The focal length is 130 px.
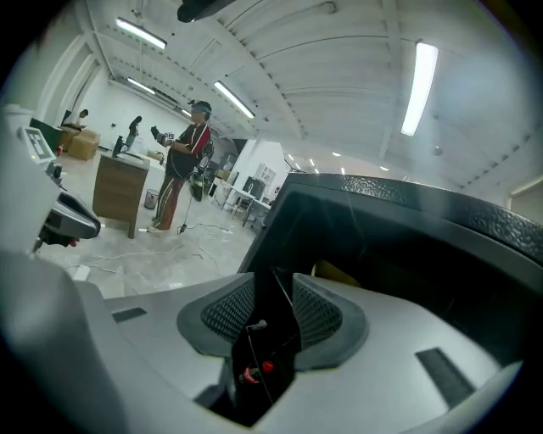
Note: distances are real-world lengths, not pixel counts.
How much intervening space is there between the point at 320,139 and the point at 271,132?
1.659 meters

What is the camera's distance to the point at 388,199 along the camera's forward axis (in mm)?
74

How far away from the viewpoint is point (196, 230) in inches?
75.96

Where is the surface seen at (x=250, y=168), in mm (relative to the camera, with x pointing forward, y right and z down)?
(4258, -732, -1560)

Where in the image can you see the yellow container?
(334, 272)

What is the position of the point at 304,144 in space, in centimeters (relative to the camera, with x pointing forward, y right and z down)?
(310.8, 85.0, -182.5)

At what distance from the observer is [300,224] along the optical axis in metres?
0.205

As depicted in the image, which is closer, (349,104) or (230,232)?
(349,104)

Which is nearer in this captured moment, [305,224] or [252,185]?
[305,224]

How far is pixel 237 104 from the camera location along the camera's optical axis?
2.326 meters

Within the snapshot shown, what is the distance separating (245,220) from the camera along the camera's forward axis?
3312mm

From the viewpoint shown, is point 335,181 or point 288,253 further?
point 288,253

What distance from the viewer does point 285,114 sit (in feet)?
7.690

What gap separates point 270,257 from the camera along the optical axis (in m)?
0.216

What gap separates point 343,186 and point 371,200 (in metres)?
0.034

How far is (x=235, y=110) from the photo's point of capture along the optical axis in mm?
3197

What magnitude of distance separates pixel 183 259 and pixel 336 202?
1.582 m

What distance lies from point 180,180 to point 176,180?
0.137 ft
